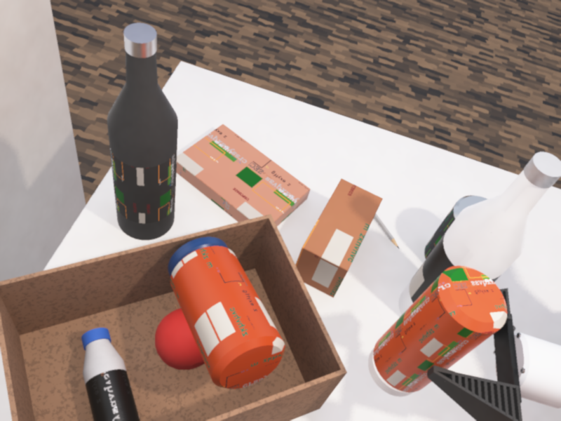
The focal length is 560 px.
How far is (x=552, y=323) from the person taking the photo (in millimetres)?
781

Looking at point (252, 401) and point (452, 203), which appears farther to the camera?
point (452, 203)

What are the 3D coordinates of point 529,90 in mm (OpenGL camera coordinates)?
(1099, 530, -2490)

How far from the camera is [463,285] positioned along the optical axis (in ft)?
1.455

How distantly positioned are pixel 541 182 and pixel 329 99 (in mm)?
1755

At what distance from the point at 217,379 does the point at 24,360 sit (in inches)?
9.70

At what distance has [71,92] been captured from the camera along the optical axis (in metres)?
2.015

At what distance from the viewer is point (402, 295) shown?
0.747 m

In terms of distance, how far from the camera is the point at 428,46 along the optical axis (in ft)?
8.364

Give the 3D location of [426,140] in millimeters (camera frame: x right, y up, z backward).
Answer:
(563, 270, -2185)

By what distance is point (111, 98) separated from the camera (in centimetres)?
203.0

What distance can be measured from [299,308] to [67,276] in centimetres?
24.9

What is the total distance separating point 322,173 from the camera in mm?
869

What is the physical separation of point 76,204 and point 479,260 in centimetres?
104.8

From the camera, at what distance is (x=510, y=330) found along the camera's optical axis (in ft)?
1.685

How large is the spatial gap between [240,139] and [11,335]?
416 mm

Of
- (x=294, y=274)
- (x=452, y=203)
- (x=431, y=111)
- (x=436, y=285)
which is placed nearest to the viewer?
(x=436, y=285)

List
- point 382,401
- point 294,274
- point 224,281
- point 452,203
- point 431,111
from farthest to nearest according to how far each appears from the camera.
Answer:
point 431,111
point 452,203
point 382,401
point 294,274
point 224,281

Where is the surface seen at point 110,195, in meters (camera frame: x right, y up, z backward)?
(-0.234, 0.021, -0.779)

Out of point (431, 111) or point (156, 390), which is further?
point (431, 111)

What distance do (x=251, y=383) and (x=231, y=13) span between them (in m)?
2.147

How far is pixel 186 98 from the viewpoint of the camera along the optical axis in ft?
2.996

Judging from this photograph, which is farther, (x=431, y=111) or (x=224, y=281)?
(x=431, y=111)
